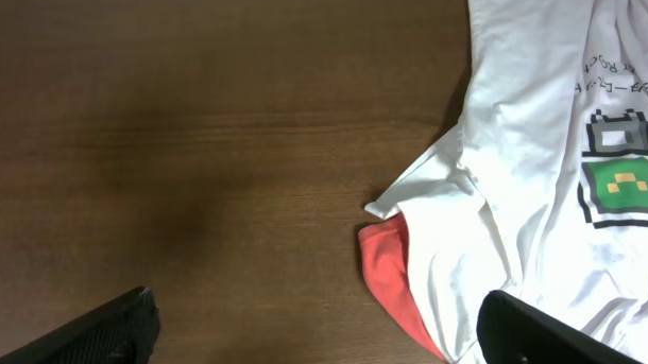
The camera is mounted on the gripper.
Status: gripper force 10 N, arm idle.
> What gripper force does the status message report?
The reported gripper force is 10 N.
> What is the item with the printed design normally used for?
Probably wearing, as clothing.
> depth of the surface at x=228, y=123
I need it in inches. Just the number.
15.5
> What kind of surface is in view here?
It is a brown surface with a wood grain look.
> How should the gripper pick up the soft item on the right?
Pinch a raised fold and lift gently.
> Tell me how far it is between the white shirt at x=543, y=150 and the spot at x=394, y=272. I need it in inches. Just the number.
7.5
